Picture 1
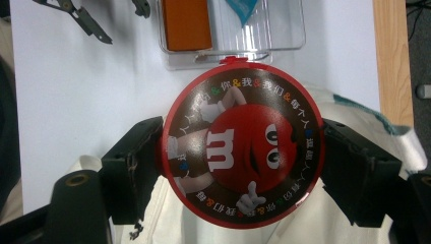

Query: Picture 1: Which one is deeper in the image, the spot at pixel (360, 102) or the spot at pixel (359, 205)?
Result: The spot at pixel (360, 102).
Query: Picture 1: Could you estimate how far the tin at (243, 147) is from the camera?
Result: 8.8 cm.
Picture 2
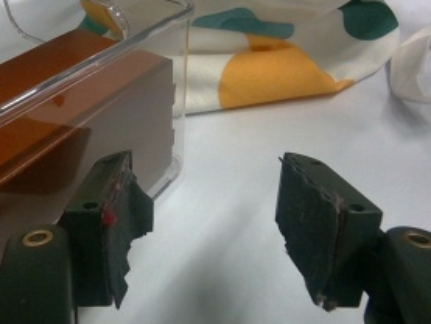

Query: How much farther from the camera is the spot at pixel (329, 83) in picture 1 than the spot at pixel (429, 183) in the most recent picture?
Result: 15.5 cm.
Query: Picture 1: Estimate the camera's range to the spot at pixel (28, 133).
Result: 25.6 cm.
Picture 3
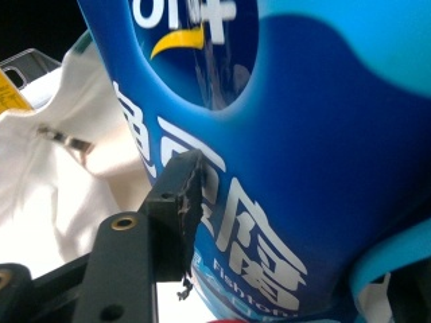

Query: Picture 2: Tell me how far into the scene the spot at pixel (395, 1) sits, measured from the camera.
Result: 35.2 cm.
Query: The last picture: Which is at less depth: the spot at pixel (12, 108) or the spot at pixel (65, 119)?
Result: The spot at pixel (65, 119).
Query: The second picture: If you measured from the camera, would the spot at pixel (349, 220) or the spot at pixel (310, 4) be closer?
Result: The spot at pixel (349, 220).
